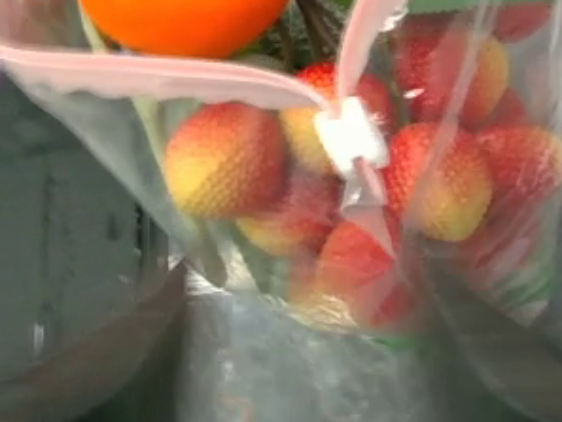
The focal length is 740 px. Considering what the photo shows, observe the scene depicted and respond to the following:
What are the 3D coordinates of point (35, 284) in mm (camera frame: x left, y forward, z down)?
(153, 474, 45)

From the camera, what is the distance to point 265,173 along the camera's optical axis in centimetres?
19.9

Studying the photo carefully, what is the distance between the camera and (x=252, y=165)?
19.8 cm

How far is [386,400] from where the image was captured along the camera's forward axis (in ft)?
1.380

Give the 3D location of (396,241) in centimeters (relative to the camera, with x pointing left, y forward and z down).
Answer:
(-2.9, 18.8, 0.7)

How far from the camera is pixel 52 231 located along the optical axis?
484mm

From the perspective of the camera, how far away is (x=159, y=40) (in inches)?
9.00

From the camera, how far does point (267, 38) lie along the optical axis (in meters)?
0.241

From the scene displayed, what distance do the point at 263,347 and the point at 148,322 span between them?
0.346m

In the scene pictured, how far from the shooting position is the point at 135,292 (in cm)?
46.3

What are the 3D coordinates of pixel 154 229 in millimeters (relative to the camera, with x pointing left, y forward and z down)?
(80, 477, 11)

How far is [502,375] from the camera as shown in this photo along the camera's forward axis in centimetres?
8.0

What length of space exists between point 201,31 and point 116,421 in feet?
0.572

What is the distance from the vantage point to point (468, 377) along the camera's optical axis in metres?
0.081

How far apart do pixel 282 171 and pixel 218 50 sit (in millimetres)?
58
